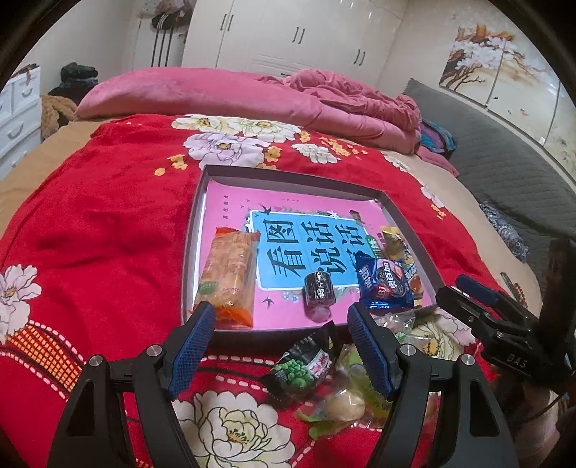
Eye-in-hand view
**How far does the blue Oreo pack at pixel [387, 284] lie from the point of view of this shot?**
0.219m

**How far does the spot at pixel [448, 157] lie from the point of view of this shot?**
1.211m

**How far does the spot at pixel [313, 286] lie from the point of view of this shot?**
0.195m

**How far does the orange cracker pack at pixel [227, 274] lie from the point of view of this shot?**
0.175m

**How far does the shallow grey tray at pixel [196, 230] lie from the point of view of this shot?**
0.221m

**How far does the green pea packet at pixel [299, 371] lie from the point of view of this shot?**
0.136m

